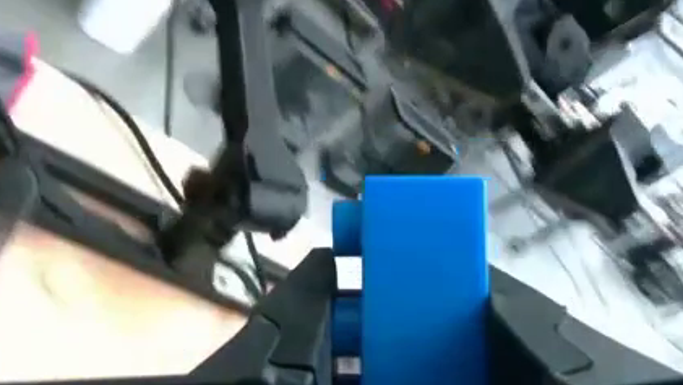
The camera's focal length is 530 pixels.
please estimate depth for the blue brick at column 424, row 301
Roughly 8.0 cm from the viewpoint.
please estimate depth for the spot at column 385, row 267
Roughly 8.1 cm from the viewpoint.
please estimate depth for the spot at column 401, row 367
Roughly 7.8 cm from the viewpoint.
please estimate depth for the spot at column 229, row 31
Roughly 46.8 cm from the viewpoint.
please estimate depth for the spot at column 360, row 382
Roughly 7.8 cm from the viewpoint.
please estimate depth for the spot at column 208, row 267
Roughly 49.8 cm from the viewpoint.
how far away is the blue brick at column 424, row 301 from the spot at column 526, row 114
~21.5 cm
